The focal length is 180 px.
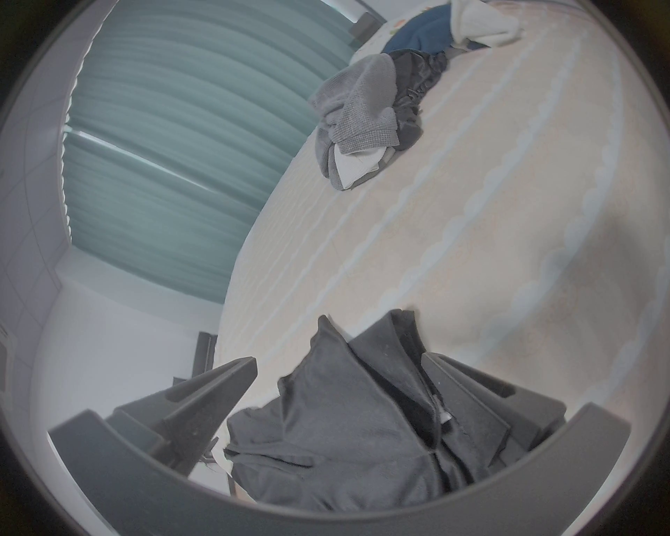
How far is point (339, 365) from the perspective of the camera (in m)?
0.175

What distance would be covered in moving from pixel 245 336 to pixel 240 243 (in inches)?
60.80

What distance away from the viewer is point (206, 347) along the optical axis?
6.210ft

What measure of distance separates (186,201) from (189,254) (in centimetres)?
65.8

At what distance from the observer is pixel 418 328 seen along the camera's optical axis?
0.133m

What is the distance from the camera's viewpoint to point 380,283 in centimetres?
17.7

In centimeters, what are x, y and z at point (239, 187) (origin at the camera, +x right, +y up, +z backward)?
(-81.4, 69.3, -136.2)

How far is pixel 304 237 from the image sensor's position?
36.6 centimetres

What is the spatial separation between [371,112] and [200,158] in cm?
159.1

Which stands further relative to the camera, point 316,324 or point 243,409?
point 243,409

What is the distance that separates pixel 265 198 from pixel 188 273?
139.4 centimetres

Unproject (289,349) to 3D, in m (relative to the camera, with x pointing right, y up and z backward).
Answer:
(-0.071, -0.127, -0.269)

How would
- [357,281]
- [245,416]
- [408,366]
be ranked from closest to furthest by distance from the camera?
[408,366]
[357,281]
[245,416]

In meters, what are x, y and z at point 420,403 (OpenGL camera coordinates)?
(0.061, -0.096, -0.103)

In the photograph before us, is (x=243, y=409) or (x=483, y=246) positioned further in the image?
(x=243, y=409)

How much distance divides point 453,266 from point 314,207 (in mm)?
321

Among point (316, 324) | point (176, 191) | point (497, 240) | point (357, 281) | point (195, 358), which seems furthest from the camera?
point (195, 358)

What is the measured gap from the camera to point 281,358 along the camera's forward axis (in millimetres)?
277

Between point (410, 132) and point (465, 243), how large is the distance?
175mm

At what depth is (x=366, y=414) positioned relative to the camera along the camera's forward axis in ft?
0.429

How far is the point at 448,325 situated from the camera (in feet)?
0.373

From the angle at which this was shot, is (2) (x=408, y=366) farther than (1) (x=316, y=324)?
No

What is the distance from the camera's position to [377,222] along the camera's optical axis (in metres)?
0.211
